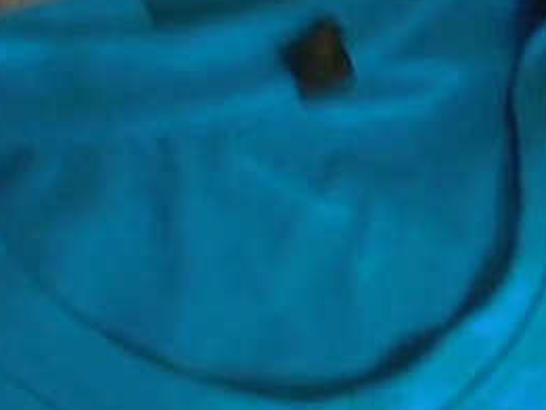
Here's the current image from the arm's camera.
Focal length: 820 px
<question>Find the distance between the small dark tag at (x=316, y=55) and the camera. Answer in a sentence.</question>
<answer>The z-distance from the camera to the small dark tag at (x=316, y=55) is 181mm.</answer>
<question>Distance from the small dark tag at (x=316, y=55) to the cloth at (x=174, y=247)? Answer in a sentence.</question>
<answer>The vector from the cloth at (x=174, y=247) to the small dark tag at (x=316, y=55) has a length of 53mm.</answer>
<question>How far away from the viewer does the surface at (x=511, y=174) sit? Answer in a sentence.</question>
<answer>In this image, the depth of the surface at (x=511, y=174) is roughly 218mm.</answer>
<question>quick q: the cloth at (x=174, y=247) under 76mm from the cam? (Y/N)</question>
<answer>N</answer>
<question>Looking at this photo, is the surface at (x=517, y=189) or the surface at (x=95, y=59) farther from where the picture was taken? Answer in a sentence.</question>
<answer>Of the surface at (x=517, y=189) and the surface at (x=95, y=59), the one sitting further away is the surface at (x=517, y=189).</answer>
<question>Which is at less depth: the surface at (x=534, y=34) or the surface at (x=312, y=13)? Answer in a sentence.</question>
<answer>The nearer to the camera, of the surface at (x=534, y=34) and the surface at (x=312, y=13), is the surface at (x=312, y=13).</answer>
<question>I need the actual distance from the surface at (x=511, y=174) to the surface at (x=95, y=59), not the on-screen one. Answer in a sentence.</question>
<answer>The distance separating the surface at (x=511, y=174) and the surface at (x=95, y=59) is roughly 115mm.</answer>
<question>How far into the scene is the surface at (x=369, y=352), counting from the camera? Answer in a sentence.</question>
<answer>The distance from the camera to the surface at (x=369, y=352) is 186mm.</answer>
